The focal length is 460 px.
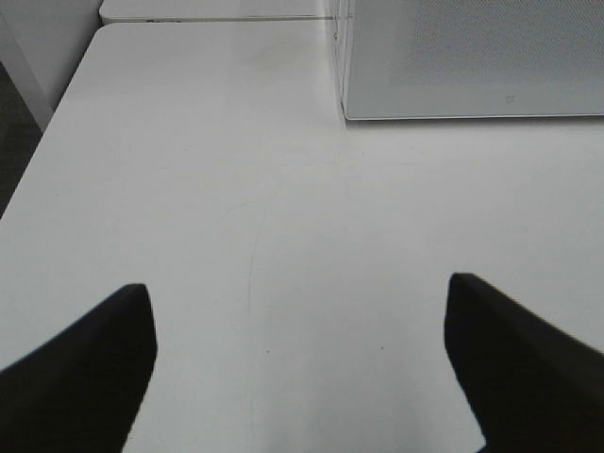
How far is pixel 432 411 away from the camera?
0.34 meters

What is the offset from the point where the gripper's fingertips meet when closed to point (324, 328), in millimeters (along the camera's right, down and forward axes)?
(20, 69, 262)

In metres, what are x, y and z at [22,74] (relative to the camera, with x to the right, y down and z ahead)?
(-0.325, -0.154, 0.550)

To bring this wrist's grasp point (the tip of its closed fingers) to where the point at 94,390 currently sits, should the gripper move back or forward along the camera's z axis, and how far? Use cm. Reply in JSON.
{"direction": "back", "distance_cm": 3.1}

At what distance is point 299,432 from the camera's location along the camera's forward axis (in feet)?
1.10

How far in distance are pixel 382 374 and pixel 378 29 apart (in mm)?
306

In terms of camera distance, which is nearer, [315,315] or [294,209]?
[315,315]

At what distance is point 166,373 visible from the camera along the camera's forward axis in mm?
364

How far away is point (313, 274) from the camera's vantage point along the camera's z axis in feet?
1.36

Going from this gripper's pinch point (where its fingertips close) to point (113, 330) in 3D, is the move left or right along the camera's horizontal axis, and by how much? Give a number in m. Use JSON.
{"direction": "left", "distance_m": 0.039}

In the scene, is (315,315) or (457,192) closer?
(315,315)

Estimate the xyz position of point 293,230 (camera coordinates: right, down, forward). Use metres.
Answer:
(-0.007, 0.024, 0.447)

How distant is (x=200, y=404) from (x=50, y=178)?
301 mm

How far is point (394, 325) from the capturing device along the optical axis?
38.4 cm

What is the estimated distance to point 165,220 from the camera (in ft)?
1.51

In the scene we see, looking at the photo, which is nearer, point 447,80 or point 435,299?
point 435,299

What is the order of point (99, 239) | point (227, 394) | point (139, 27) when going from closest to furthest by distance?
point (227, 394), point (99, 239), point (139, 27)

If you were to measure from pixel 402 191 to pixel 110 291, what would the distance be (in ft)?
0.96

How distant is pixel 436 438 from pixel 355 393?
0.06 metres

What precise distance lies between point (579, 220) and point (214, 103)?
16.38 inches

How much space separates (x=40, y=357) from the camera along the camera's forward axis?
8.5 centimetres

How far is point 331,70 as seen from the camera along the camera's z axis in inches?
24.06

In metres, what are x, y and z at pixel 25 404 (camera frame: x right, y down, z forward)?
(-0.041, 0.029, 0.070)

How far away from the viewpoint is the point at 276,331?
1.254 feet

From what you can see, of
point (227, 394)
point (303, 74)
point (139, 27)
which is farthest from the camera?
point (139, 27)

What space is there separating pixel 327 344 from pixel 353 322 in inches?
1.14

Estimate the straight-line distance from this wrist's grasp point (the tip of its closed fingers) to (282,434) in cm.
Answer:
25.0
